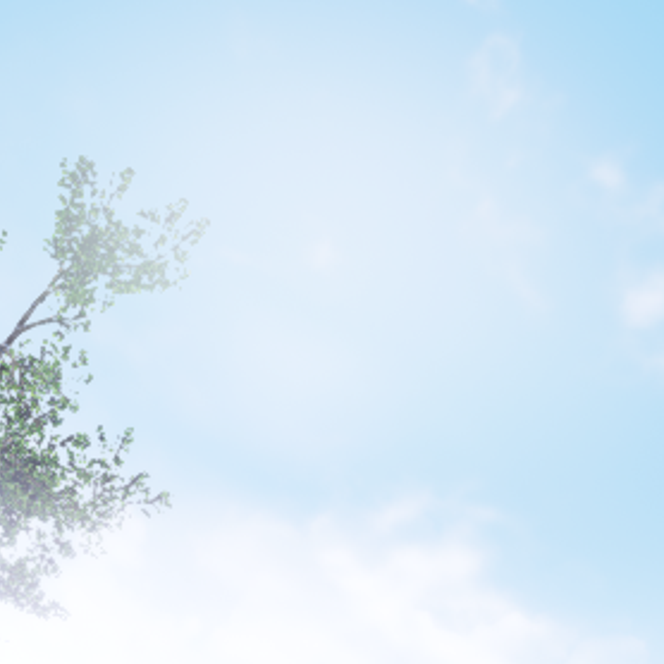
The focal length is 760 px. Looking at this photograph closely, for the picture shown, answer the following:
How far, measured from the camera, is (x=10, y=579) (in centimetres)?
4518

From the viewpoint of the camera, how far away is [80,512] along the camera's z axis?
38.2 metres

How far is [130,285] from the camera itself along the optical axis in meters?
37.2

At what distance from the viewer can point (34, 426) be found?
3465cm
